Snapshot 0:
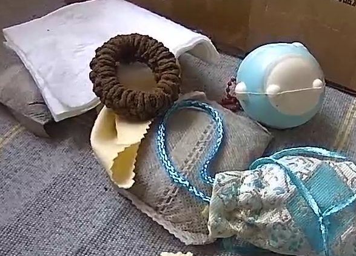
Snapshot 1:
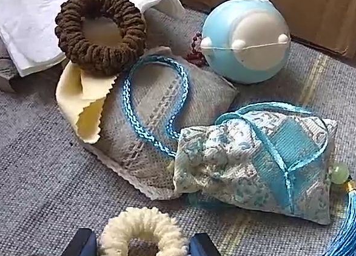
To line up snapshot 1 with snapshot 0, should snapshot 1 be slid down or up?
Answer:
Down
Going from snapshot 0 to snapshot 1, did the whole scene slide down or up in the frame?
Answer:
Up
